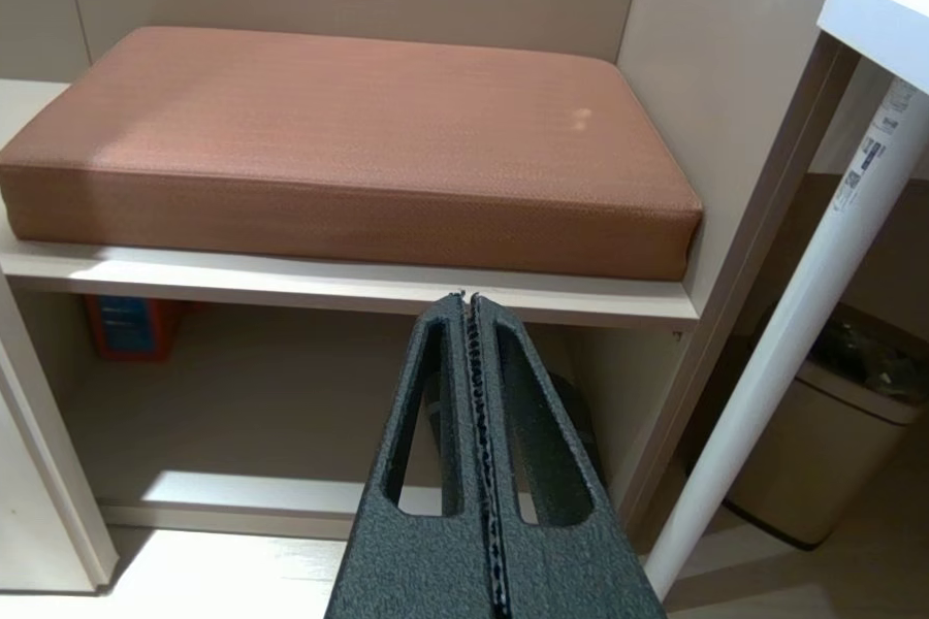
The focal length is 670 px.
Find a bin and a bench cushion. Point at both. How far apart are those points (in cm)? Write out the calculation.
Bin: pixel (827, 448), depth ≈ 84.5 cm
Bench cushion: pixel (358, 134), depth ≈ 70.2 cm
Offset in the image plane ≈ 68.4 cm
Depth offset = 84.5 - 70.2 = 14.3 cm
Distance = sqrt(offset in the image plane^2 + depth offset^2) = sqrt(68.4^2 + 14.3^2) = 69.9 cm
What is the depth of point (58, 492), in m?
0.716
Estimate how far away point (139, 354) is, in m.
1.047
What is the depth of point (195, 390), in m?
1.027
